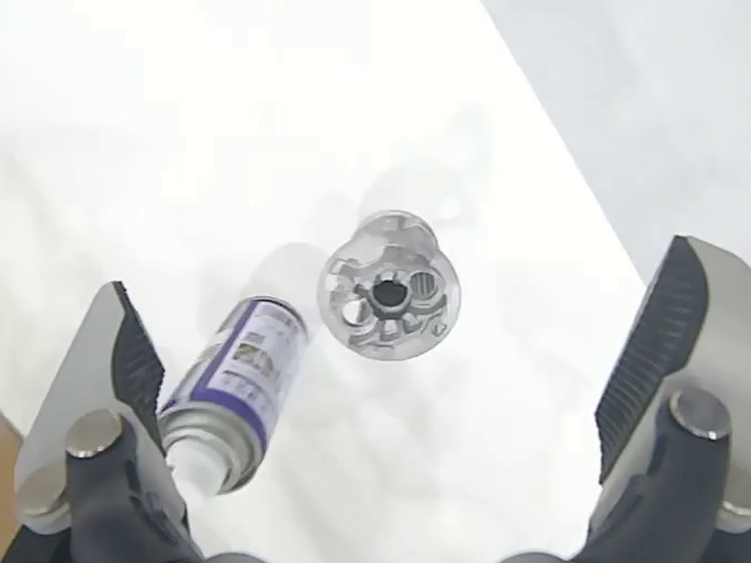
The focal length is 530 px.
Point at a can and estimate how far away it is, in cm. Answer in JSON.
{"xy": [238, 373], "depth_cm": 20.3}
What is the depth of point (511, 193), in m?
0.25
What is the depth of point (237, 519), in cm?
33.1
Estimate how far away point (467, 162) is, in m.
0.24
